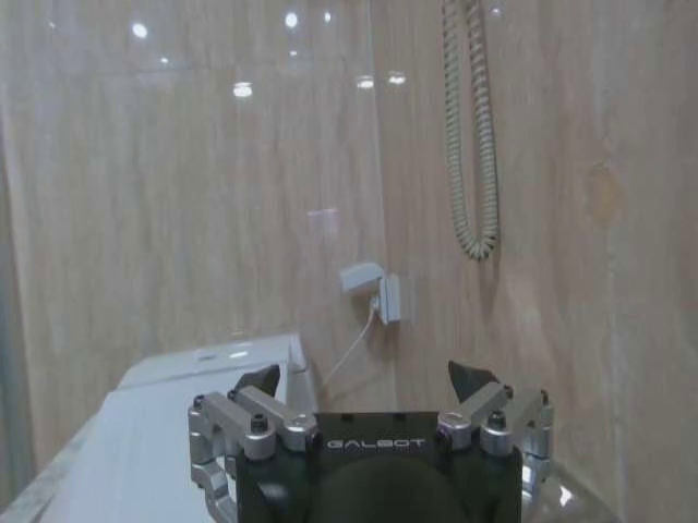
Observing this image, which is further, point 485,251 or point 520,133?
point 485,251

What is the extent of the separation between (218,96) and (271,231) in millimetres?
336

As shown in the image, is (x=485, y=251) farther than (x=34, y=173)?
No

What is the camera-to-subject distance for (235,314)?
1012 millimetres

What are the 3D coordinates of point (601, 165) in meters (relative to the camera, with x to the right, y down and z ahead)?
(0.190, -0.058, 0.262)

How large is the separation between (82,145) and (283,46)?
2.021 feet

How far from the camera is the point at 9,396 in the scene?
3.088ft

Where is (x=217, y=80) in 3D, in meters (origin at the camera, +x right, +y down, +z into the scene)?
(-0.390, -0.414, 1.026)

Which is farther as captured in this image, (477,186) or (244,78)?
(244,78)

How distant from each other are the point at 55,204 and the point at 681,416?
1310mm

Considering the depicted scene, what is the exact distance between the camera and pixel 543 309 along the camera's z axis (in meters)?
0.336

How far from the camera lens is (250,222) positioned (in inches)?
40.15

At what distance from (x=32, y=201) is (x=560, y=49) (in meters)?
1.272

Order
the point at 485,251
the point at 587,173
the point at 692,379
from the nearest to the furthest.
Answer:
the point at 692,379, the point at 587,173, the point at 485,251

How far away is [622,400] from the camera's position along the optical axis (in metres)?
0.249

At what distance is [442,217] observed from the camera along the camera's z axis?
594 millimetres

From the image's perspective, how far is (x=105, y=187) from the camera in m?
1.003

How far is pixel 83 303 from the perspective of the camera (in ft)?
3.209

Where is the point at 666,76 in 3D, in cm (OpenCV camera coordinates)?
(19.4, -8.8, 21.3)

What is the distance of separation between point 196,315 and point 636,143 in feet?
3.349

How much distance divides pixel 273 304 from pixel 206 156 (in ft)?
1.239

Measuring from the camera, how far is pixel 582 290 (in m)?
0.285

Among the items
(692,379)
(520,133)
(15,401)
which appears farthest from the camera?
(15,401)
